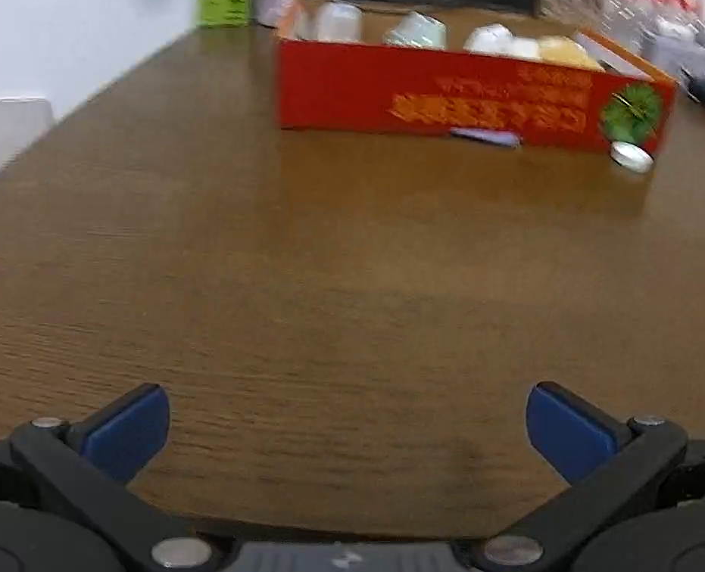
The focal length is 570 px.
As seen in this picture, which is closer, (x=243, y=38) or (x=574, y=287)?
(x=574, y=287)

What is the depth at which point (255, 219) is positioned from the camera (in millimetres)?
315

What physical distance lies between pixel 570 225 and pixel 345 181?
146mm

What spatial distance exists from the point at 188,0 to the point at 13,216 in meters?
0.664

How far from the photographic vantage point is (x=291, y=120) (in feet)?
1.357

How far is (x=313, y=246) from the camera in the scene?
0.298 metres

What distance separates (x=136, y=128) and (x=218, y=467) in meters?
0.325

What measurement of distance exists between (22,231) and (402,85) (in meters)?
0.279

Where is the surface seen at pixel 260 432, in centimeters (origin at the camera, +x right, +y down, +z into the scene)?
(-3.4, 5.4, 20.1)

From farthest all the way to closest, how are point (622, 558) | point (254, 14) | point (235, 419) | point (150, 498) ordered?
point (254, 14) → point (235, 419) → point (150, 498) → point (622, 558)

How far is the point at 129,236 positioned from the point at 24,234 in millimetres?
69

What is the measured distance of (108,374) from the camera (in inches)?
8.48

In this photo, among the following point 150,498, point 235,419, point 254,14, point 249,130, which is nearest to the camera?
point 150,498

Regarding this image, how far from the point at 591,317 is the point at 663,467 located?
0.197 meters

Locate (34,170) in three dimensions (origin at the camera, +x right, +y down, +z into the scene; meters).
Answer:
(-0.229, -0.080, 0.355)

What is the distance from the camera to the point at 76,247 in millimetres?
284

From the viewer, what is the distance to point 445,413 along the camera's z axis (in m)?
0.213

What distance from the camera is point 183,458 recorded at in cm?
18.8

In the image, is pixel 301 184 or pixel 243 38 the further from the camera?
pixel 243 38

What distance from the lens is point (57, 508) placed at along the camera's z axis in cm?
7.4

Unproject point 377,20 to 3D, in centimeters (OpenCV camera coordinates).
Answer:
(2.8, -28.9, 56.7)

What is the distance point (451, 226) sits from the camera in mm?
323
